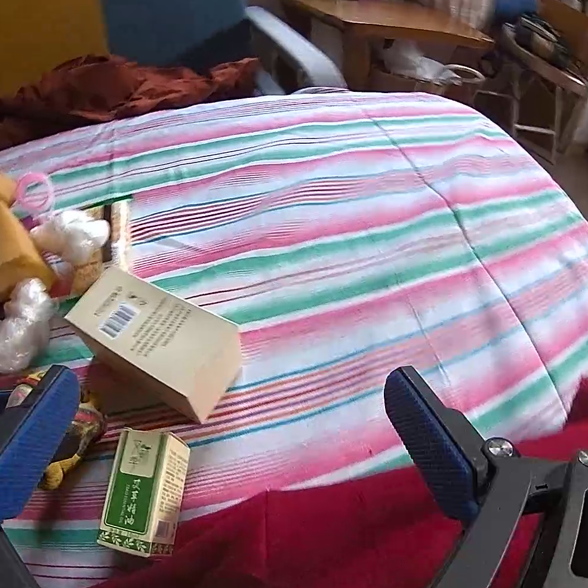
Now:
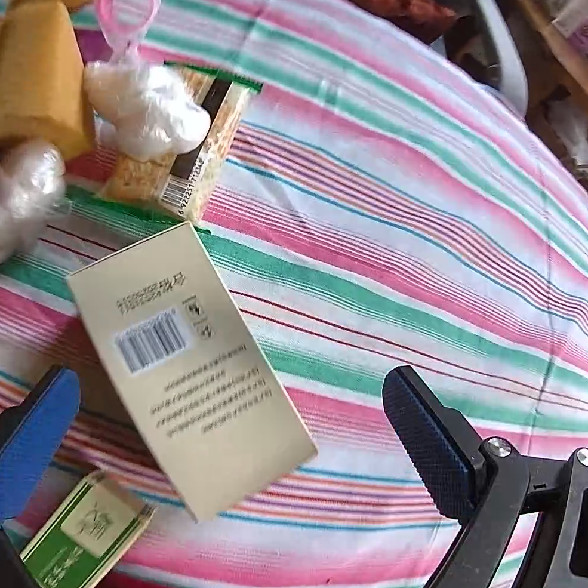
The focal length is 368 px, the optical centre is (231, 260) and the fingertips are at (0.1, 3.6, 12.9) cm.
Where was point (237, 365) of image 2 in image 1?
[166, 308]
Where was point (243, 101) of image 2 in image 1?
[125, 208]
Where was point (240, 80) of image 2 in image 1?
[119, 198]
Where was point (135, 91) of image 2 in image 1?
[61, 227]
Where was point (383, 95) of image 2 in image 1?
[213, 151]
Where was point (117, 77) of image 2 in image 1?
[49, 228]
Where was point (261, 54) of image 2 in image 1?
[125, 178]
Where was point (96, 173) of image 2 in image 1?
[65, 290]
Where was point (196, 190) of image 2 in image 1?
[120, 263]
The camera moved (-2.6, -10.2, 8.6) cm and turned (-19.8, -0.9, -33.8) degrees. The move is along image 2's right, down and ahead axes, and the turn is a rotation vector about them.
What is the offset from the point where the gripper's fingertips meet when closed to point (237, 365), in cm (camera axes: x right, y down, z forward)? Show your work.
In image 1: (166, 308)
Lens distortion: small
Without the rotation = (166, 308) rotated by (19.8, 0.9, 33.8) degrees = (191, 142)
Shift in y = 142 − 365 = -223 px
Pixels from centre = 142 − 260 = -118 px
Depth = (focal length × move down − pixels from centre × move ahead) ÷ shift = (368 × (-10.2) − (-118) × 8.6) ÷ (-223) = (-3753.6 − (-1014.8)) ÷ (-223) = -2738.8 ÷ (-223) = 12.3 cm
Right of the camera = (x − centre x) × depth ÷ focal length = (237 − 231) × 12.3 ÷ 368 = 0.2 cm
Down from the camera = (y − centre y) × depth ÷ focal length = (365 − 260) × 12.3 ÷ 368 = 3.5 cm
Offset = (right, down, depth) − fingertips = (0.2, 3.5, 12.3) − (0.1, 3.6, 12.9) = (0.1, -0.1, -0.6) cm
Would the fingertips close on that exact spot? yes
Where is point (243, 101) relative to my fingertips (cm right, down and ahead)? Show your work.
In image 1: (125, 208)
Lens distortion: small
Without the rotation = (125, 208) rotated by (19.8, 0.9, 33.8) degrees = (210, 15)
Shift in y = 15 − 101 = -86 px
Pixels from centre = 15 − 260 = -245 px
Depth = (focal length × move down − pixels from centre × move ahead) ÷ shift = (368 × (-10.2) − (-245) × 8.6) ÷ (-86) = (-3753.6 − (-2107)) ÷ (-86) = -1646.6 ÷ (-86) = 19.1 cm
Right of the camera ≈ 0.7 cm
Down from the camera ≈ -8.8 cm
Offset = (right, down, depth) − fingertips = (0.7, -8.8, 19.1) − (0.1, 3.6, 12.9) = (0.6, -12.4, 6.2) cm
Would the fingertips close on that exact spot? no
